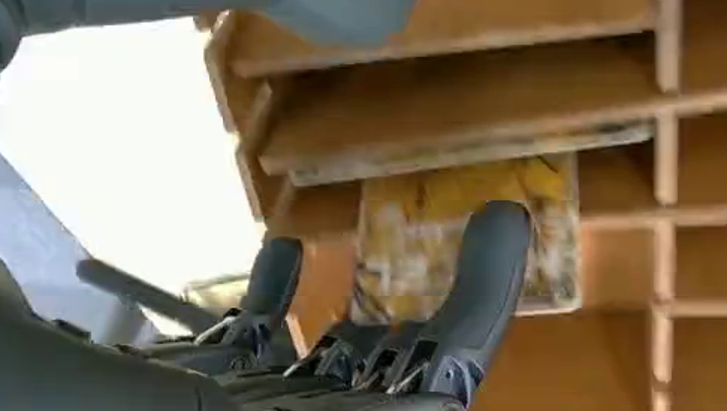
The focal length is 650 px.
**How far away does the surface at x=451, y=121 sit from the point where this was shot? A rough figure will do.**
149 millimeters from the camera.

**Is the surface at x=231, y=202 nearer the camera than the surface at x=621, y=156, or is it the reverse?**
The nearer one is the surface at x=621, y=156.

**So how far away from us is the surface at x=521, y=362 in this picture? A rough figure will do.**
About 217 millimeters from the camera.

